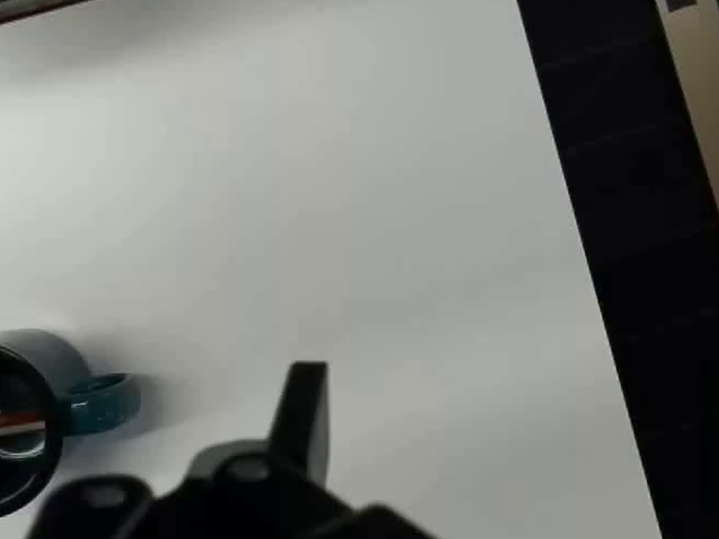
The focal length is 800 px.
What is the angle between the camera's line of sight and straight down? Approximately 5°.
